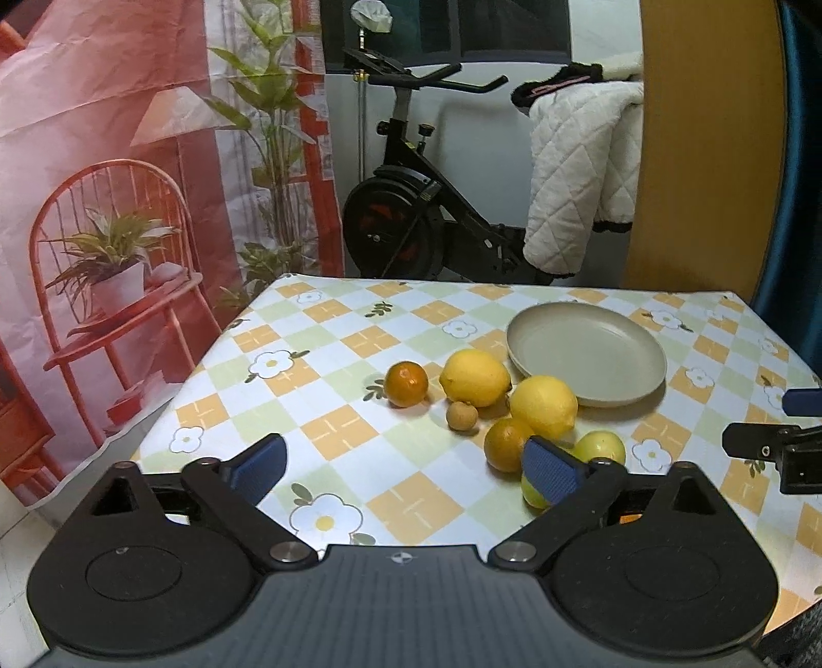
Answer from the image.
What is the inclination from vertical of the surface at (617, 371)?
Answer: 87°
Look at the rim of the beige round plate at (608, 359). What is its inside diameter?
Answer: 0.184 m
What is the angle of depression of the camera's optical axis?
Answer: 33°
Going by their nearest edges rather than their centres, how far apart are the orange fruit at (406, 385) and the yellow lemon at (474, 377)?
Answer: 0.015 m
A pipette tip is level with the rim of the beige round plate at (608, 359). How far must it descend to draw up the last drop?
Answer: 0.020 m
